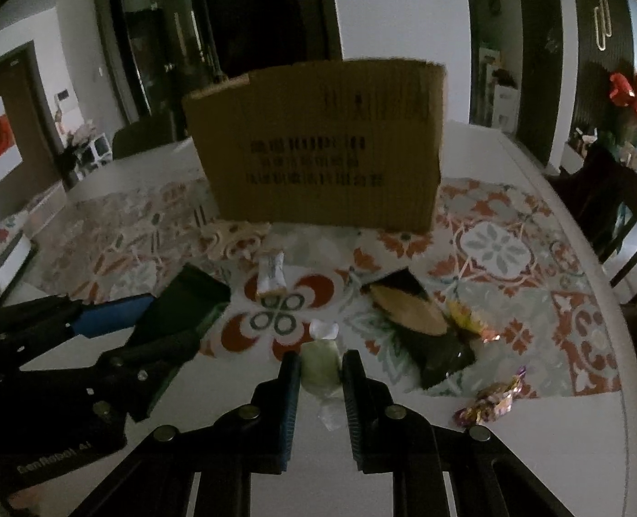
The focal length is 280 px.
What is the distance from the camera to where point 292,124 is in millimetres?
209

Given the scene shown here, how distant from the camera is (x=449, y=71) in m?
0.972

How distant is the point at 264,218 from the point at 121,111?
203.1cm

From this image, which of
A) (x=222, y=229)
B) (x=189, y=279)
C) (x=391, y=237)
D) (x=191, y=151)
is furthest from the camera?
(x=191, y=151)

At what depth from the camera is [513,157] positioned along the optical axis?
14.75 inches

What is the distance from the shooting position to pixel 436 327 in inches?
6.51

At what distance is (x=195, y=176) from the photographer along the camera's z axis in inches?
17.84

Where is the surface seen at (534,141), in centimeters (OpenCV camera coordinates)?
(217.2, -125.2, 206.5)

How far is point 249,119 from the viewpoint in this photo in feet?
0.702

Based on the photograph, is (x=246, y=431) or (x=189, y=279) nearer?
(x=246, y=431)

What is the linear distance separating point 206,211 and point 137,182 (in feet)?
1.107

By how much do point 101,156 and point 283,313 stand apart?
7.533ft

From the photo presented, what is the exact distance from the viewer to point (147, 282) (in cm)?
25.7

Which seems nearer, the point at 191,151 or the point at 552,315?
the point at 552,315

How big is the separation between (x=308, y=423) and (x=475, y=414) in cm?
9.5

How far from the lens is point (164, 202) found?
1.306 feet

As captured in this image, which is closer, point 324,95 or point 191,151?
point 324,95

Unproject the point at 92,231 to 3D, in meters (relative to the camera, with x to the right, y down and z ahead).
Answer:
(-0.416, -0.061, 0.396)

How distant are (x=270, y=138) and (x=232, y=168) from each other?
56mm

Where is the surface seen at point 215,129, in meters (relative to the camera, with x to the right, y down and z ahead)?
(-0.094, -0.120, 0.228)

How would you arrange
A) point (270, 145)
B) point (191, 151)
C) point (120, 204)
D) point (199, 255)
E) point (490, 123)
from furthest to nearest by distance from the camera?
1. point (490, 123)
2. point (191, 151)
3. point (120, 204)
4. point (199, 255)
5. point (270, 145)

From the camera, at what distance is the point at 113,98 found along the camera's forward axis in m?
1.358

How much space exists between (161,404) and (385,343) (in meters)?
0.164
